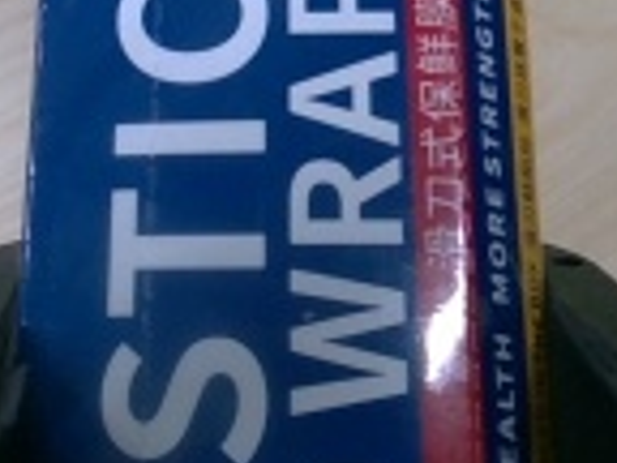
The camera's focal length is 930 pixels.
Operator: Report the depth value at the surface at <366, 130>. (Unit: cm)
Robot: about 9 cm
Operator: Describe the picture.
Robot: A close-up of a blue box of plastic wrap with large white lettering, a red stripe with Chinese characters and a yellow edge, with dark shapes on both sides and a pale wood-like surface behind.
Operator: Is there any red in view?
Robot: Yes, a red stripe.
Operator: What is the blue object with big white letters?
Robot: A plastic wrap box
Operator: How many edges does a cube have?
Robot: Twelve
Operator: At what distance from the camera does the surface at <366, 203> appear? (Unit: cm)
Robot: about 9 cm
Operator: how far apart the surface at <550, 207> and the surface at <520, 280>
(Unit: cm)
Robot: about 16 cm
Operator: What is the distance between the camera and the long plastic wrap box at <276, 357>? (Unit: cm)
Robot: about 8 cm
